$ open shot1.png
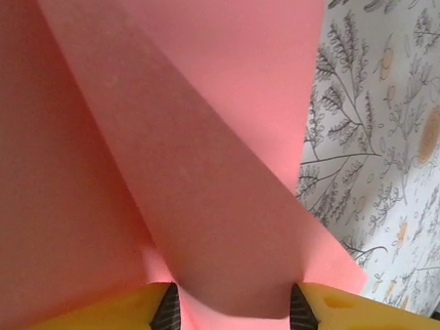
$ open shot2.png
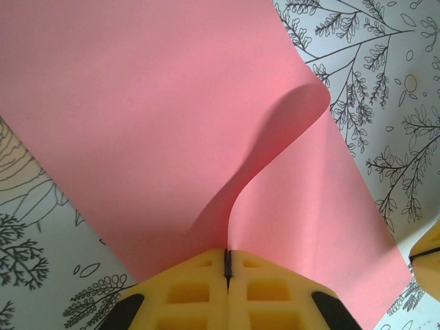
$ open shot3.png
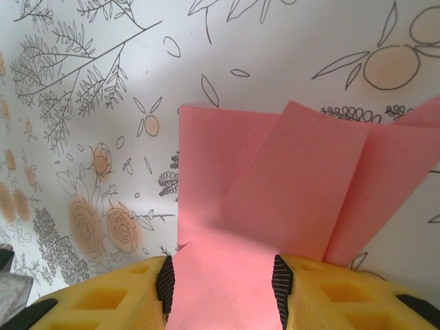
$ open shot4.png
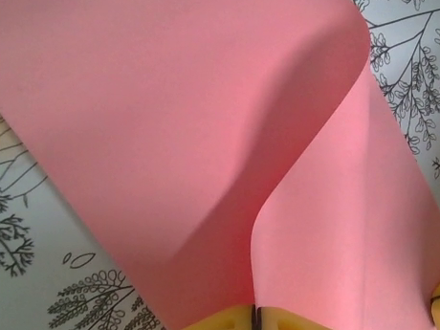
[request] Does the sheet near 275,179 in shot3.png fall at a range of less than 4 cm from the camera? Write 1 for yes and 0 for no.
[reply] 0
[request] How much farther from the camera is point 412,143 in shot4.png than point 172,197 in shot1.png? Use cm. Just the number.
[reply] 4.1
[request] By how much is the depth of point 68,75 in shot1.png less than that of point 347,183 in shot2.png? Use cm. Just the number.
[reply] 4.7
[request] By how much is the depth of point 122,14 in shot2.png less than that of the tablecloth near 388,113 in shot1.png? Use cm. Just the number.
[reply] 10.5
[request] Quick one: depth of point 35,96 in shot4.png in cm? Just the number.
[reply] 9.2
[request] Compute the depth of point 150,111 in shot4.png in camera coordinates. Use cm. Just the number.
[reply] 9.9
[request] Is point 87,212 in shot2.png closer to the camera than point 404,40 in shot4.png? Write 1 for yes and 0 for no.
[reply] 1
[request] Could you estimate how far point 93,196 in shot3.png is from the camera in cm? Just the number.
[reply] 15.8
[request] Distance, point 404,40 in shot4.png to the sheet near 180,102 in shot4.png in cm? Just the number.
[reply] 8.3
